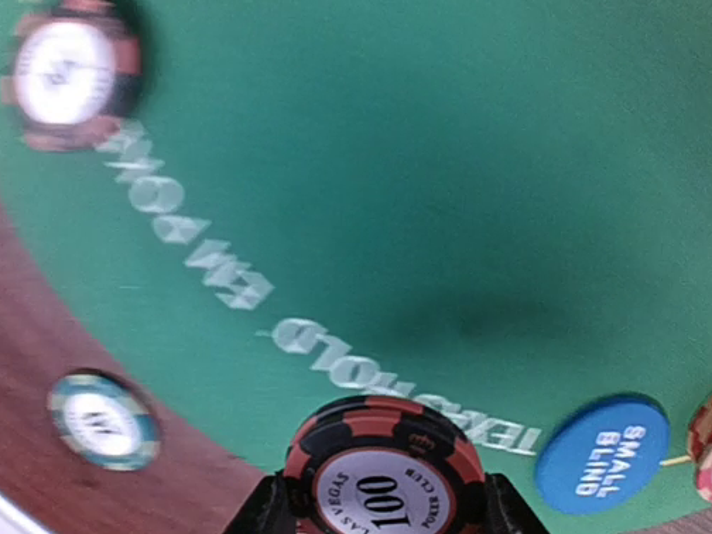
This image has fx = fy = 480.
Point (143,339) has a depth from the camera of 13 cm.
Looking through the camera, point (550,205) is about 11 cm away.
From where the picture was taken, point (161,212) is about 12 cm away.
